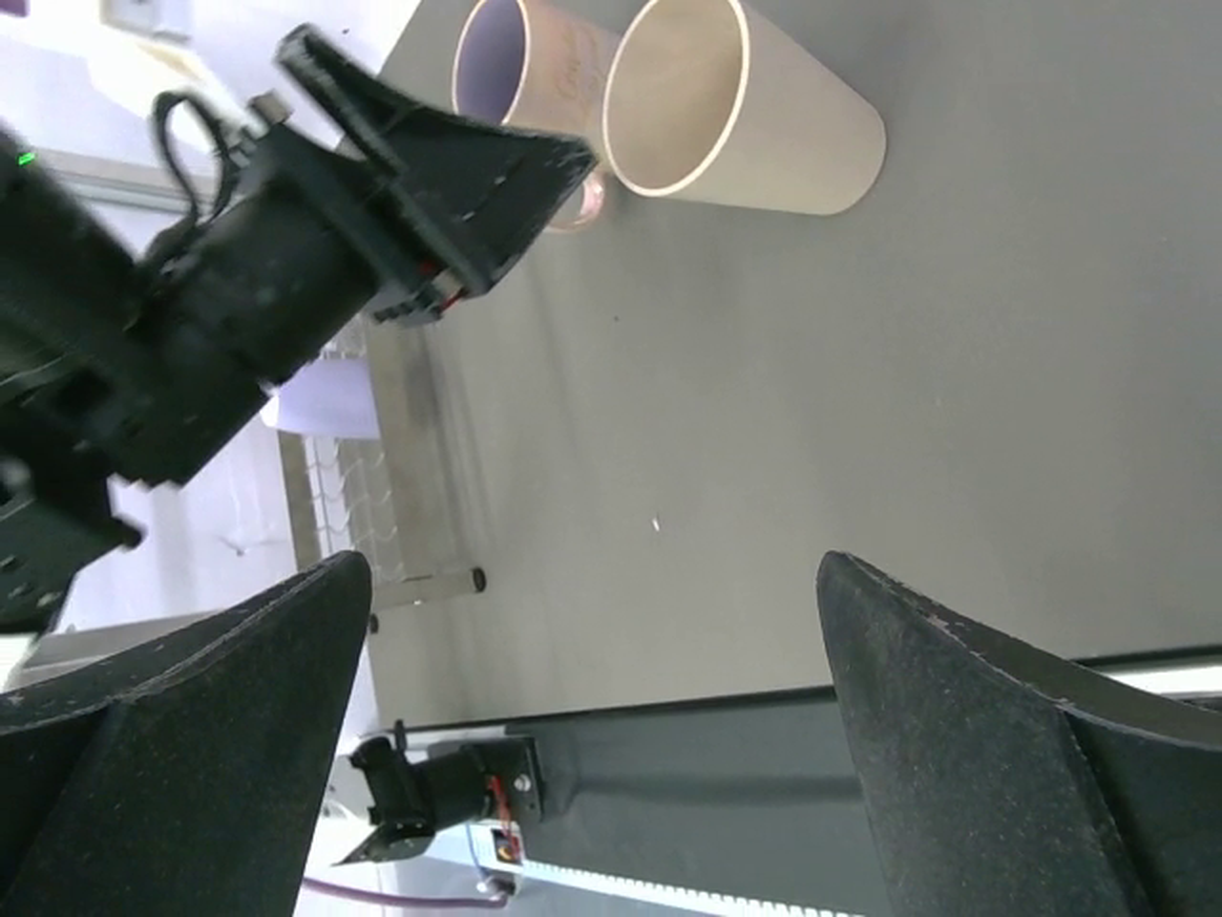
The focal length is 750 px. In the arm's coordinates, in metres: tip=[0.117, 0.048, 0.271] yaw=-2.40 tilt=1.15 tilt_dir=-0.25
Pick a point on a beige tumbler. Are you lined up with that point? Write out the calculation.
Beige tumbler: at (760, 134)
Where the gripper would land, going straight down: (1076, 512)
Error right in the picture ≈ -0.079 m
Error up in the picture ≈ 0.155 m
Picture right, in the arm's axes = (cos(yaw), sin(yaw)) = (cos(-2.40), sin(-2.40)) = (-0.737, -0.675)
Picture up, in the arm's axes = (-sin(yaw), cos(yaw)) = (0.675, -0.737)
Move = error right × picture right + error up × picture up = -0.079 × (-0.737, -0.675) + 0.155 × (0.675, -0.737) = (0.163, -0.061) m
Target = tip + move = (0.117, 0.048) + (0.163, -0.061) = (0.280, -0.013) m
Length of the move = √(0.163² + (-0.061)²) = 0.174 m
Lined up (within 0.02 m)? 0.174 ≥ 0.02, so no
